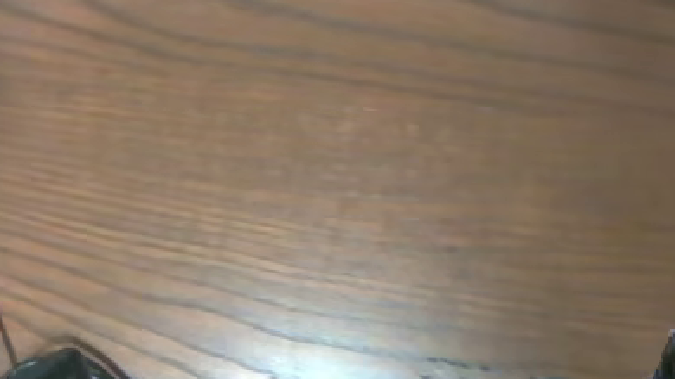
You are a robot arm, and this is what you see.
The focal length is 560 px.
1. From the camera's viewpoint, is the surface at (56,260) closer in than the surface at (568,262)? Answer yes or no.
no
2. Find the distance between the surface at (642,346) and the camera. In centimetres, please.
27.7
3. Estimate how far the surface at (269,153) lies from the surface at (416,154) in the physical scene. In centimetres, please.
8.6
